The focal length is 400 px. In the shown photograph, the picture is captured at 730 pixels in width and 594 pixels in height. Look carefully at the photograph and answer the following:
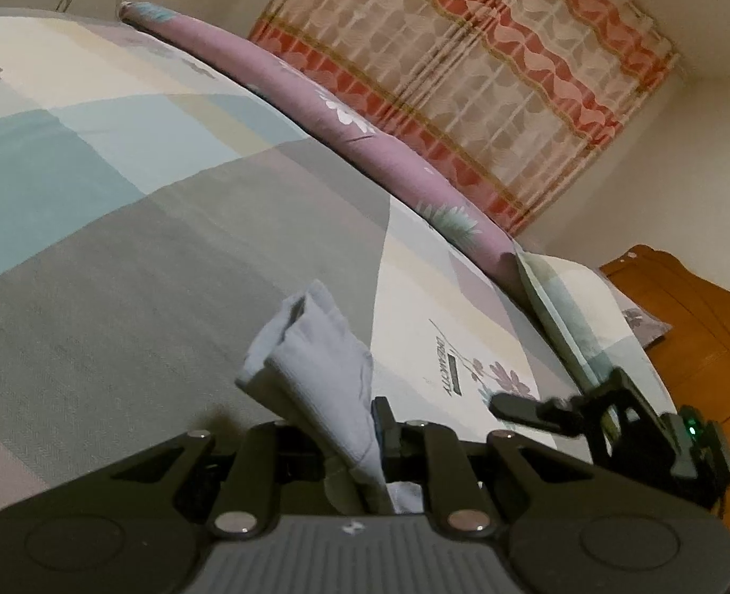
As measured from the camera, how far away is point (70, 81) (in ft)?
1.126

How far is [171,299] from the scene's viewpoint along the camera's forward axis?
0.239 meters

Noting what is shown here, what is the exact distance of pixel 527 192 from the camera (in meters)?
2.530

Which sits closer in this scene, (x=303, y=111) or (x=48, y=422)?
(x=48, y=422)

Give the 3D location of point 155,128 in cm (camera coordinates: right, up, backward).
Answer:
(-24.9, 20.5, -39.9)

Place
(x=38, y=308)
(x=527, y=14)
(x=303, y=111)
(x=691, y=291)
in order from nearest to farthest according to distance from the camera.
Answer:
(x=38, y=308)
(x=303, y=111)
(x=691, y=291)
(x=527, y=14)

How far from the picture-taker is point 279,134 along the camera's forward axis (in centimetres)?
71.1

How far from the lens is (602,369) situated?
81.1 centimetres

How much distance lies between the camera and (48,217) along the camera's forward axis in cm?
20.4

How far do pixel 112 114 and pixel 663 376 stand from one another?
1616 mm

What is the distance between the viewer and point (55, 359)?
0.152 metres

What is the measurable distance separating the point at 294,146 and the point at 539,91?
2.250m

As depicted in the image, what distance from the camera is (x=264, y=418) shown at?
8.72 inches

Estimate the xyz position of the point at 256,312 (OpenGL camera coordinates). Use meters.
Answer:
(-0.080, -0.011, -0.287)

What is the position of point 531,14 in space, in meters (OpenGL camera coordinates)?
(1.102, 1.869, -1.957)

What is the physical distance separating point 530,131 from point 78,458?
279.3 centimetres

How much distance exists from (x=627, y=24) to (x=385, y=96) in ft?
6.309

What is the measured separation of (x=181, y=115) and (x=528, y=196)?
99.25 inches

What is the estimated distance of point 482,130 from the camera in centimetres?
237.4

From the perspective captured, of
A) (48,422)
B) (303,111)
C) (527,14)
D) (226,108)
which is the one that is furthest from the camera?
(527,14)

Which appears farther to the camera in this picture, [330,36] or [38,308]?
[330,36]

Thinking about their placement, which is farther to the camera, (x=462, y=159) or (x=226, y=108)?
(x=462, y=159)

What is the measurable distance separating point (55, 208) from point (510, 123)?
2.659m
